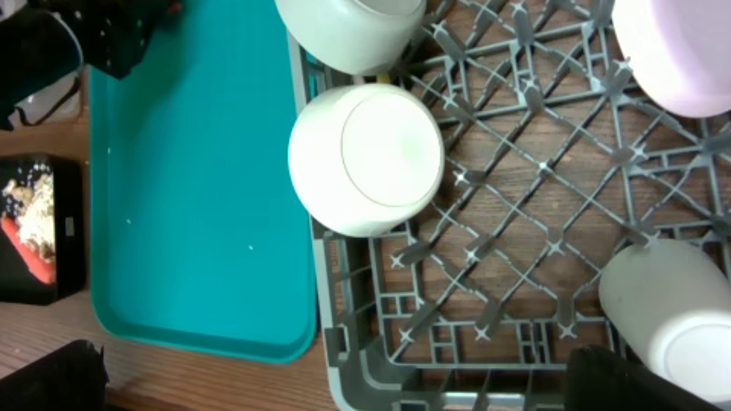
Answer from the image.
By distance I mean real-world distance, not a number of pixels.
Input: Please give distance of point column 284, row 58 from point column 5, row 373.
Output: I'd say 0.592 metres.
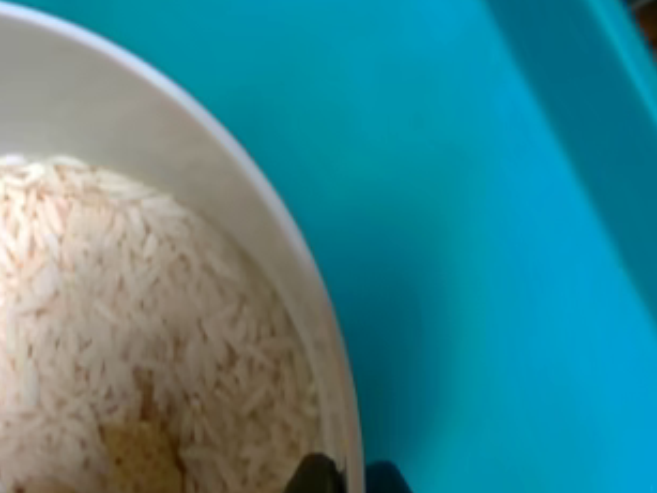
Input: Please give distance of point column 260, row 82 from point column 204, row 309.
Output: I'd say 0.043 metres.
